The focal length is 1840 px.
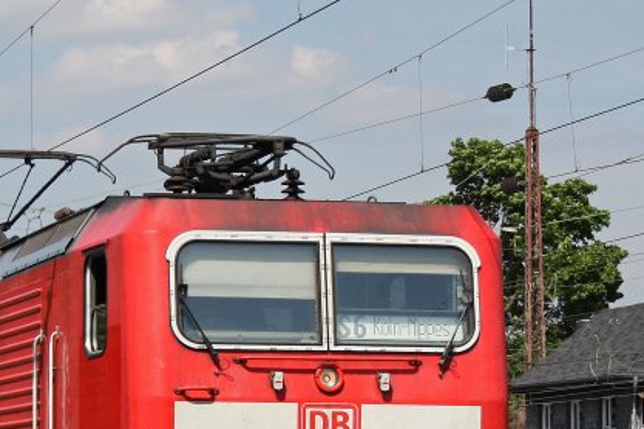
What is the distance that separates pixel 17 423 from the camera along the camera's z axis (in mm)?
13496

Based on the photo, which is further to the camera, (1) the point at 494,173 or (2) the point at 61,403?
(1) the point at 494,173

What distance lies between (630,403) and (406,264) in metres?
42.9

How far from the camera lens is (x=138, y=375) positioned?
1145 centimetres

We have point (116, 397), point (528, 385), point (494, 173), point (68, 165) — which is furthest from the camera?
point (494, 173)

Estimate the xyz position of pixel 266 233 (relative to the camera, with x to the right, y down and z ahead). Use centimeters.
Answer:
(-36, 13, 1205)

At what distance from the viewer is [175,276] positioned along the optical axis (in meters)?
11.7

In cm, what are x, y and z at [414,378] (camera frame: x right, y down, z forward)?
(60, 107, 1208)

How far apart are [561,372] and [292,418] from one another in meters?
46.4

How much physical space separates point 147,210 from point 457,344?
7.35 feet

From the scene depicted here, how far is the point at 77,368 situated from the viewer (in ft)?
40.3

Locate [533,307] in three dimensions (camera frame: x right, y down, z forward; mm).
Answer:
(6650, 2954, 58583)

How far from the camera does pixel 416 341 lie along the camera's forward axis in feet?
40.0

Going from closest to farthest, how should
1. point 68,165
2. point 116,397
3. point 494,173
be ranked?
point 116,397 < point 68,165 < point 494,173

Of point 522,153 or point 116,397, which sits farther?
point 522,153

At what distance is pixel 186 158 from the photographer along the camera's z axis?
43.3 feet

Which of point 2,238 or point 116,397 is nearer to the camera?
point 116,397

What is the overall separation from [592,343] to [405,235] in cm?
4688

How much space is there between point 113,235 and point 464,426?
262 cm

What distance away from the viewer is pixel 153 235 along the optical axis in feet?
38.4

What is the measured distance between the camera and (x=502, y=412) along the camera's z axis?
40.1 feet

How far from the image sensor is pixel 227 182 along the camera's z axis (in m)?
13.1

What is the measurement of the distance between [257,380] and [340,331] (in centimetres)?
68
